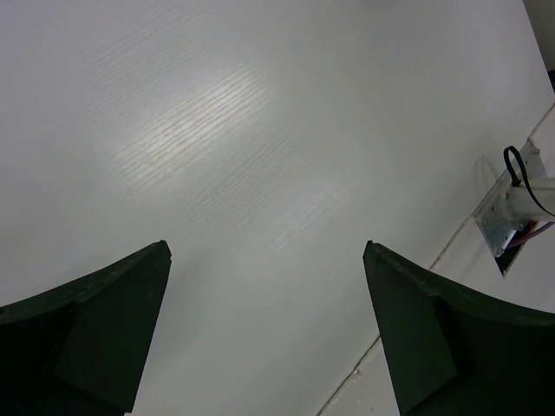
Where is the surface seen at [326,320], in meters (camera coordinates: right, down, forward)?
(0.052, 0.127, 0.385)

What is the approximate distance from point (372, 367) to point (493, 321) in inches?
15.70

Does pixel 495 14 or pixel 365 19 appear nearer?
pixel 365 19

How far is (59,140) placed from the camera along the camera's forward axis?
0.857ft

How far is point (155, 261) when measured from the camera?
134 mm

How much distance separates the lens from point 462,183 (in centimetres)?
49.4

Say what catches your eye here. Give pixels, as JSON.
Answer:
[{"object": "cable", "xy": [523, 168]}]

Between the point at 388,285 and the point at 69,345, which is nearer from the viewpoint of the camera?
the point at 69,345

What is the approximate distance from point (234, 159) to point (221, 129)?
1.19 inches

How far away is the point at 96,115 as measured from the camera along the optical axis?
0.896ft

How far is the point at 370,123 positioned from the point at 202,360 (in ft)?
1.05

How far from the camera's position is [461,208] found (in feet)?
1.62

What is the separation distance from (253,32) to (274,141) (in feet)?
0.36

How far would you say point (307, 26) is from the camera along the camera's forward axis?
1.197 ft

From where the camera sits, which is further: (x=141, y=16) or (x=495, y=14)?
(x=495, y=14)

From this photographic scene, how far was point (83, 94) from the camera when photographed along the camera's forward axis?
0.27 m

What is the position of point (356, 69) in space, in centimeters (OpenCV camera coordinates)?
(8.9, -16.3, 39.8)

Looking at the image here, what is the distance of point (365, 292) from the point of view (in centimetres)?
41.1
